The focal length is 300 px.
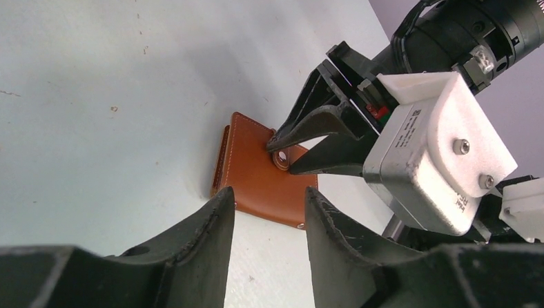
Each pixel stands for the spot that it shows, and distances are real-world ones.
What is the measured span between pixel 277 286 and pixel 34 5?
26.6 cm

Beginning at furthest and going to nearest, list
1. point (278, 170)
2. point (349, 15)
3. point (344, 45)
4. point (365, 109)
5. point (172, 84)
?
1. point (349, 15)
2. point (278, 170)
3. point (172, 84)
4. point (344, 45)
5. point (365, 109)

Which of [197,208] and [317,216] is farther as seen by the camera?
[197,208]

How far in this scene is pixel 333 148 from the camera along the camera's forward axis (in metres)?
0.233

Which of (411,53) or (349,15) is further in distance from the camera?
(349,15)

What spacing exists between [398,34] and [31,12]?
0.757 ft

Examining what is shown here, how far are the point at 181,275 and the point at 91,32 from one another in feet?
0.707

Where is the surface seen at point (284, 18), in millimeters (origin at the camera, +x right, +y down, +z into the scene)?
(15, -165, 364)

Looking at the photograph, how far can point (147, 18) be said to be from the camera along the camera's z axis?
24.1cm

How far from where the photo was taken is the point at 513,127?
56.3cm

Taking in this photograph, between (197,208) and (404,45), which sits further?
(197,208)

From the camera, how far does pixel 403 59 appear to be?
171 millimetres

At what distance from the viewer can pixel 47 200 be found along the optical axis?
165 mm

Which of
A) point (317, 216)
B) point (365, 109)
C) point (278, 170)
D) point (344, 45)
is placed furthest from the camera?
point (278, 170)

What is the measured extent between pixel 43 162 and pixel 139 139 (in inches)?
2.23

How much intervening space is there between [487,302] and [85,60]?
240 millimetres

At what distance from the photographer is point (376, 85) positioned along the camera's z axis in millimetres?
149

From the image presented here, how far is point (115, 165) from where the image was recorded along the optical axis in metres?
0.193

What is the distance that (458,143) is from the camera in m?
0.101

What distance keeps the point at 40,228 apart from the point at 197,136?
0.117 meters

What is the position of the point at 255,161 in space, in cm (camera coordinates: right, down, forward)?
(-1.3, 0.7, 24.7)

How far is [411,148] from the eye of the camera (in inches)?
4.12

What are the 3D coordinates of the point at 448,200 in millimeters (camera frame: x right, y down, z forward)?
(61, 16, 101)
